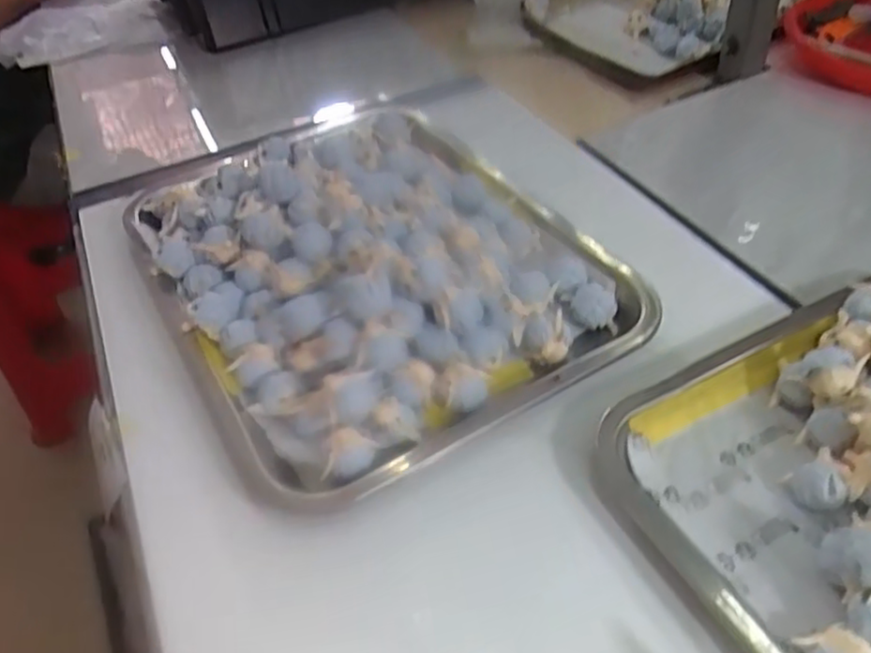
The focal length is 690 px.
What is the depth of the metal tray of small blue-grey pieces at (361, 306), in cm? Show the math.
Edges: (232, 452), (609, 252)
Physical size ~ 28.7 cm
Size in the image = sqrt((609 - 232)**2 + (452 - 252)**2) = 427 px
Distance from the camera = focal length * physical size / size in the image = 690 * 28.7 / 427 = 46.4 cm
